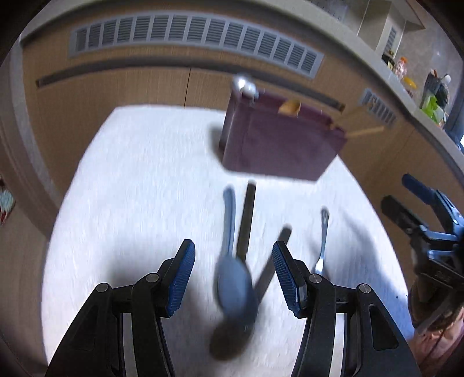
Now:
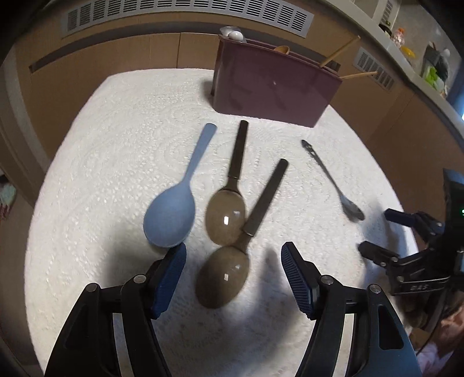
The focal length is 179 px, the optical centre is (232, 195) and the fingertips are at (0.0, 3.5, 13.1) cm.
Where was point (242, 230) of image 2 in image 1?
[248, 298]
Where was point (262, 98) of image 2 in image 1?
[270, 158]
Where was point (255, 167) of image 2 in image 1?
[261, 235]
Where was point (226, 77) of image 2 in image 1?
[238, 137]
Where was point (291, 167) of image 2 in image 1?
[293, 232]
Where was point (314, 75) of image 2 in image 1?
[322, 136]
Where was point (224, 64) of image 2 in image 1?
[236, 123]
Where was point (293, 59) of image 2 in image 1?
[304, 121]
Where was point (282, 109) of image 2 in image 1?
[289, 164]
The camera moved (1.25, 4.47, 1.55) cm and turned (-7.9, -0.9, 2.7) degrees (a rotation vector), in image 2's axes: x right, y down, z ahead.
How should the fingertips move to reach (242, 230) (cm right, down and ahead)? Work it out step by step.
Match in image 1: (248, 298)
Lens distortion: too large to triangulate
Depth ≈ 13.6 cm
Right of the camera = (x - centre x) * depth / focal length = (242 - 232) * 13.6 / 179 = 0.8 cm
Down from the camera = (y - centre y) * depth / focal length = (230 - 195) * 13.6 / 179 = 2.7 cm
Offset = (right, down, depth) - fingertips = (0.8, 2.7, 13.6) - (0.0, 3.5, 13.1) = (0.8, -0.8, 0.5) cm
Between the fingers? maybe
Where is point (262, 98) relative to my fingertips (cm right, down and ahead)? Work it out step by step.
Match in image 1: (270, 158)
Lens distortion: too large to triangulate
Depth ≈ 20.7 cm
Right of the camera ≈ 3.8 cm
Down from the camera ≈ -12.7 cm
Offset = (right, down, depth) - fingertips = (3.8, -12.7, 20.7) - (0.0, 3.5, 13.1) = (3.8, -16.2, 7.6) cm
Between the fingers? no
